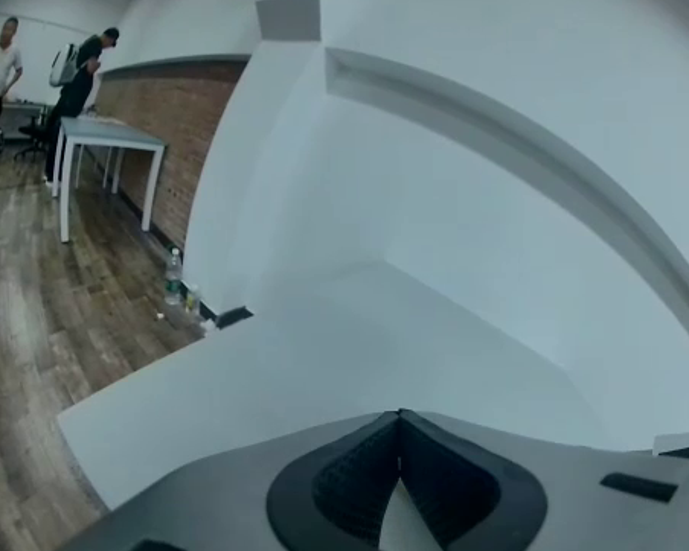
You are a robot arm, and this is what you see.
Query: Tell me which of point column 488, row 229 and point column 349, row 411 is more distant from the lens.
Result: Point column 488, row 229
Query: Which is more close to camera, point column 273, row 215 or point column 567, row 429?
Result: Point column 567, row 429
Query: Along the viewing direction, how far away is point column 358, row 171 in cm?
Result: ~96.3 cm
